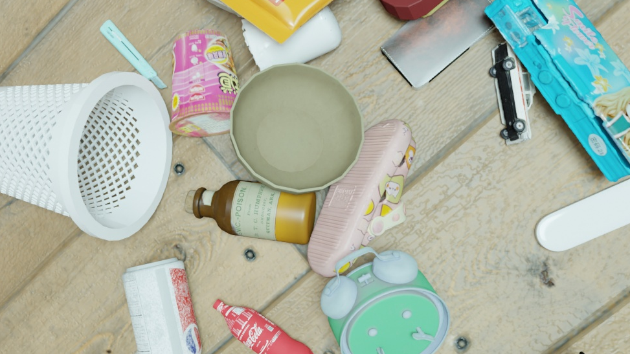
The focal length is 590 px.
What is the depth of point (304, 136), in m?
0.655
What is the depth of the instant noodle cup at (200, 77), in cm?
72.4
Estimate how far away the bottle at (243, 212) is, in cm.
71.9
